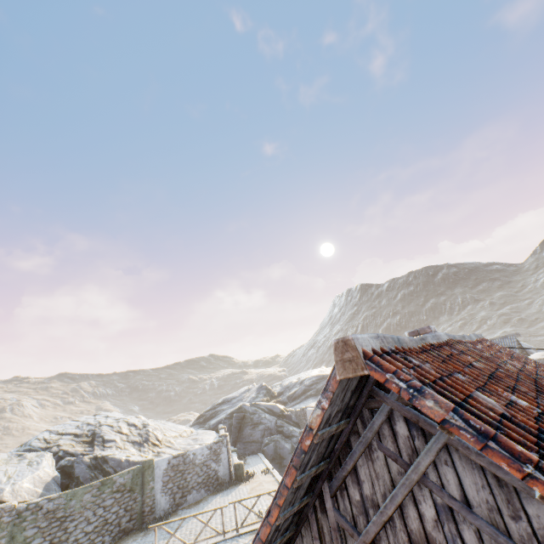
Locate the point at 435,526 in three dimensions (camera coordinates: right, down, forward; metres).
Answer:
(1.35, 2.10, 2.25)

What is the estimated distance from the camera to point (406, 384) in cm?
197

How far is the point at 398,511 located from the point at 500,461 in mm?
1388

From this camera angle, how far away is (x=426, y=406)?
1854mm

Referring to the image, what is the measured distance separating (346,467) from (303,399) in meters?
38.3

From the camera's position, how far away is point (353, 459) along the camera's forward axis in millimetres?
2754

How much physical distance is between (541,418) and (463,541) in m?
1.23

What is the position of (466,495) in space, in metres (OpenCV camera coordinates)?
(1.53, 1.76, 2.15)

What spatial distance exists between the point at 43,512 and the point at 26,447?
9.66 metres

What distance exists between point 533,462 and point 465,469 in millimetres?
868

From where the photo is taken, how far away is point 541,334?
58.9 m

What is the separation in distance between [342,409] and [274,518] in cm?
121

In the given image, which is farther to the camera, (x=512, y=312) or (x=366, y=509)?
(x=512, y=312)

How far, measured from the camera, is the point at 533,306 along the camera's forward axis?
7525 cm

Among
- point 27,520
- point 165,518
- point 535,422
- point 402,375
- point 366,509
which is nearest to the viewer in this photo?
point 402,375

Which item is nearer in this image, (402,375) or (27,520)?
(402,375)

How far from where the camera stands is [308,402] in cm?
3612

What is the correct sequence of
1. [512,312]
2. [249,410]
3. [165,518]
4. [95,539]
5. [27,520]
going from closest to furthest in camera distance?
[27,520] → [95,539] → [165,518] → [249,410] → [512,312]

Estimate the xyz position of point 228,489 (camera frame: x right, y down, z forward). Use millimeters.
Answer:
(-3023, 14996, 18781)

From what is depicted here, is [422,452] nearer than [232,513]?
Yes

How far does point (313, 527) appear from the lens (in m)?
2.93

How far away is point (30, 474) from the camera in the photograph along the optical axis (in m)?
15.2

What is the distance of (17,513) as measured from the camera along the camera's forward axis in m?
12.4
